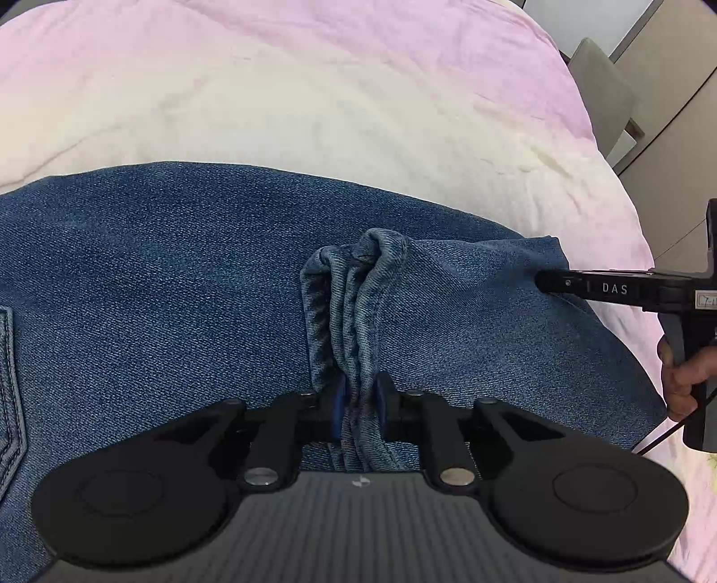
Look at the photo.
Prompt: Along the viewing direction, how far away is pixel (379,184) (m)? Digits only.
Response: 0.212

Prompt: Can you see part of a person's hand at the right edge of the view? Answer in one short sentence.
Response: Yes, part of a hand is visible there.

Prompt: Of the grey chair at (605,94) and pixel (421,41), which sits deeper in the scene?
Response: grey chair at (605,94)

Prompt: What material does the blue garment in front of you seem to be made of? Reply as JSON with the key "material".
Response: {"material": "denim"}

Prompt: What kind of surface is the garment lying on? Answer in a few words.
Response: A pink and cream cloth

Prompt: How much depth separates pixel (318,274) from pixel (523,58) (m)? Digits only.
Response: 0.292

